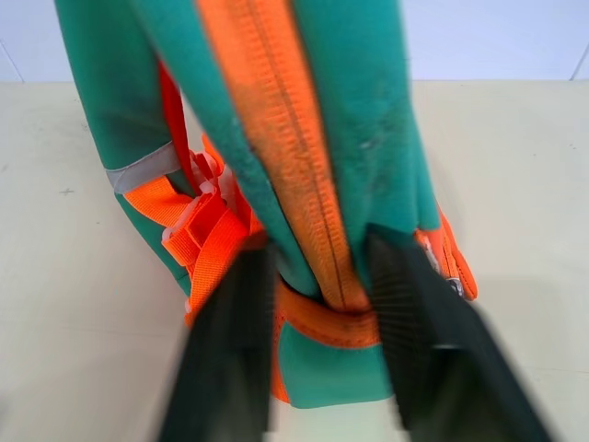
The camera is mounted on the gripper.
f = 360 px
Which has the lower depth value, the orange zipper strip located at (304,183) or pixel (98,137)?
The orange zipper strip located at (304,183)
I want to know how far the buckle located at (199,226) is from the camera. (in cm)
16 cm
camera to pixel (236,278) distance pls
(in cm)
7 cm
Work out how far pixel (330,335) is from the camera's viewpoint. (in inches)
4 in
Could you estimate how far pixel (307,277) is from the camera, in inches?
4 in
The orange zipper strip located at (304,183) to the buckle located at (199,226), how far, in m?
0.10 m
